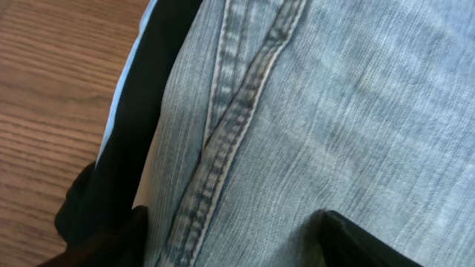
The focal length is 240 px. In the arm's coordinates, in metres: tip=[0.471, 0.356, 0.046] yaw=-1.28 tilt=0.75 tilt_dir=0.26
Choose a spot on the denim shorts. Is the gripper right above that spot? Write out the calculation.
Denim shorts: at (334, 111)
Spot straight below the gripper: (236, 219)
Error right in the picture ≈ 0.035 m
Error up in the picture ≈ 0.039 m
Picture right, in the arm's axes = (cos(yaw), sin(yaw)) = (cos(-1.28), sin(-1.28)) = (0.287, -0.958)
Picture up, in the arm's axes = (-sin(yaw), cos(yaw)) = (0.958, 0.287)
Move = error right × picture right + error up × picture up = 0.035 × (0.287, -0.958) + 0.039 × (0.958, 0.287) = (0.047, -0.022) m
Target = tip + move = (0.471, 0.356) + (0.047, -0.022) = (0.518, 0.334) m
Distance to move = √(0.047² + (-0.022)²) = 0.052 m
Lined up (within 0.02 m)? 0.052 ≥ 0.02, so no
